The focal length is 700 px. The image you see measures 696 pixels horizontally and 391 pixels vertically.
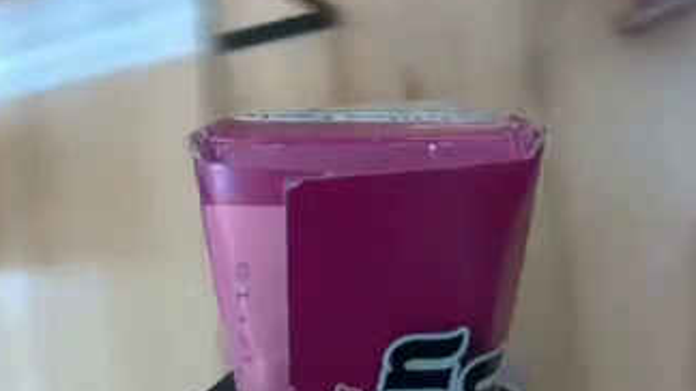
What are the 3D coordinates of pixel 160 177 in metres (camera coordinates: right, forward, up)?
(-0.078, 0.287, 0.007)

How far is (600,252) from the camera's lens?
0.365 metres

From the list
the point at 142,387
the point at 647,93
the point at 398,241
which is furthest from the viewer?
the point at 647,93

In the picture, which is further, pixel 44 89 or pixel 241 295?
pixel 44 89

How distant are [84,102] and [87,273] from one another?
0.075 metres

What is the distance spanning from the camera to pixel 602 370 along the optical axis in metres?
0.362

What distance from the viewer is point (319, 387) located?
0.074 m

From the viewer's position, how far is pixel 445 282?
0.073 meters

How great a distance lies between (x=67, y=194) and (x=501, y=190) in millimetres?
271

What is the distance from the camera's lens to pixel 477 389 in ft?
0.249

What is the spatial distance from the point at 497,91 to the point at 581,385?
6.35 inches

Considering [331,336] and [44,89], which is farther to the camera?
[44,89]

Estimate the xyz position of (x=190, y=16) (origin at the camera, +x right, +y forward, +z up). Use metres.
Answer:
(-0.063, 0.282, 0.071)

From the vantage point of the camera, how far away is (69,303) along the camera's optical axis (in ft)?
0.997

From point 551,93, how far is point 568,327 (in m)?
0.122

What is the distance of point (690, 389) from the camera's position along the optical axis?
347 millimetres

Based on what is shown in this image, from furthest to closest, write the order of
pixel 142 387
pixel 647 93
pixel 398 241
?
pixel 647 93, pixel 142 387, pixel 398 241

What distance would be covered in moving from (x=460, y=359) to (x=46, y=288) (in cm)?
28.0

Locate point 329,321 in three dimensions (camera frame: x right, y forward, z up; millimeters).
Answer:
(-2, 73, -13)

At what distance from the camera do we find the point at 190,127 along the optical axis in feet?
0.925

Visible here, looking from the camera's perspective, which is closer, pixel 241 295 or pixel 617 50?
pixel 241 295

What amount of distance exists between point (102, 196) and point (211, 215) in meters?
0.239

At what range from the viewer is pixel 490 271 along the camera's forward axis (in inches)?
2.94
